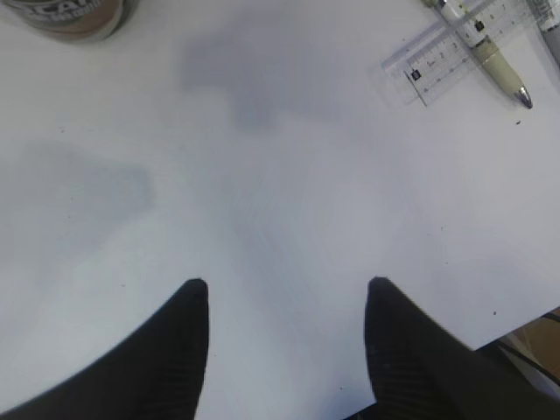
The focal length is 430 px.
Q: Determine whether the point at <168, 115> or the point at <470, 183> is closer to the camera.
A: point at <168, 115>
Q: Depth estimate for the point at <129, 329>, please. I need it in mm. A rough figure will do. Leave out the unit.
A: 246
Q: At what distance from the camera does the point at <217, 125> appear (mm)? A rough figure will do. Leave out the unit.
A: 245
Q: What's the camera depth reading for the point at <165, 31> (mm)? A rough figure will do. Leave out the unit.
A: 236
Q: For the point at <44, 18> and the point at <368, 23>, whose distance to the camera is larger?
A: point at <368, 23>
Q: How far is the point at <44, 18> located from the point at <368, 23> (mm)? A rough figure will do. Leave out the unit.
A: 171
